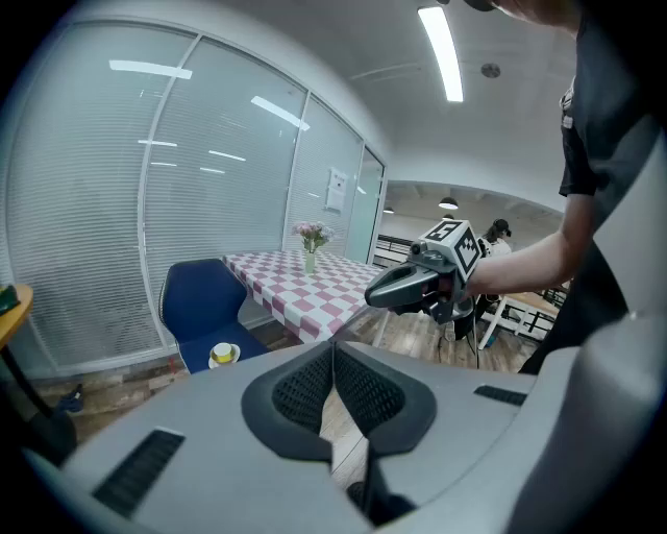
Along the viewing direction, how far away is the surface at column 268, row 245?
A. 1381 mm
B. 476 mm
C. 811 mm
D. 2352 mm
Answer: A
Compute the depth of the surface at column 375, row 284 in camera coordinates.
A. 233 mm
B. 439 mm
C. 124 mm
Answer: A
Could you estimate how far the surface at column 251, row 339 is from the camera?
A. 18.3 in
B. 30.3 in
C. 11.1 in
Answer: B
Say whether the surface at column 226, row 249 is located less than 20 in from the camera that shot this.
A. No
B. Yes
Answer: A
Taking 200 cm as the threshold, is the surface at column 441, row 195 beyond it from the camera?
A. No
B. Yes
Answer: B
